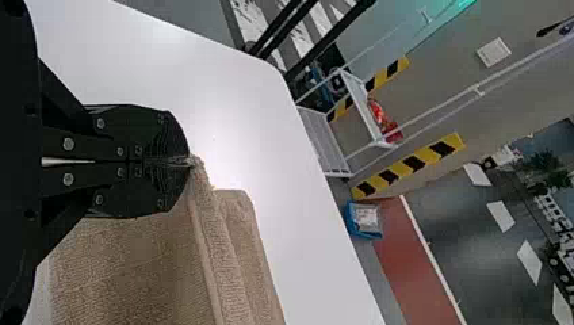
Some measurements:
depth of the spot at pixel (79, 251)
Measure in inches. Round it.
Around 8 inches.
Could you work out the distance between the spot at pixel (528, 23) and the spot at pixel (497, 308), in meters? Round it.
Around 3.05 meters.
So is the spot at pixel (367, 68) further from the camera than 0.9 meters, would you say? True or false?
True.
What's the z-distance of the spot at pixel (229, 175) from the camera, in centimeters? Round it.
Around 33 centimeters.
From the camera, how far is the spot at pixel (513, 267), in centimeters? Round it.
Around 444 centimeters.
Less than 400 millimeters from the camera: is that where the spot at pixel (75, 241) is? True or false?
True.
